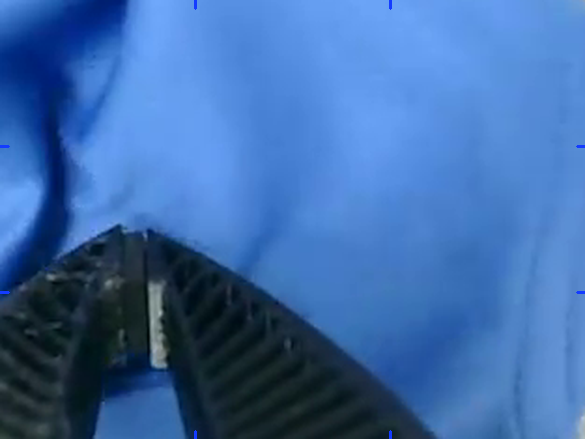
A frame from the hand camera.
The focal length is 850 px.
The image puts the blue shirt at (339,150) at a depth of 0.13 metres.
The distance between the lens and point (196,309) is 0.11 metres.
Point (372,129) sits 0.13 metres from the camera.
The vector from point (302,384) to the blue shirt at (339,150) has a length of 0.04 metres.
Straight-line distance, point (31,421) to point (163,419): 0.04 metres.
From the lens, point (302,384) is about 0.10 metres away.
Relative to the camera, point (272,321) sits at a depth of 0.11 metres.
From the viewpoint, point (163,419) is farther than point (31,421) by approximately 0.04 metres.
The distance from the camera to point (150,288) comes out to 0.12 metres.
